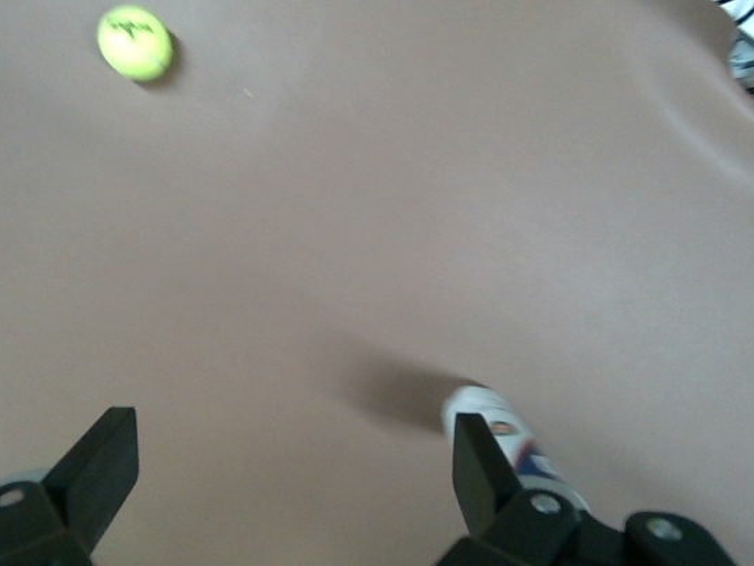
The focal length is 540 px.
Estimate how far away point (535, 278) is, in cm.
61.7
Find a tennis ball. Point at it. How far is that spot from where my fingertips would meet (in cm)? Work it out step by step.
Where the fingertips would meet: at (296, 442), depth ≈ 16.4 cm
Tennis ball: at (133, 38), depth ≈ 52.9 cm
Ahead = object depth - fingertip depth = 52.9 - 16.4 = 36.5 cm
Right of the fingertips ≈ -18.4 cm
Down from the fingertips ≈ -26.1 cm
Total distance = sqrt(ahead^2 + right^2 + down^2) = sqrt(36.5^2 + (-18.4)^2 + (-26.1)^2) = 48.5 cm
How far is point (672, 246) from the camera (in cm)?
61.1
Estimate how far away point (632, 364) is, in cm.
62.9
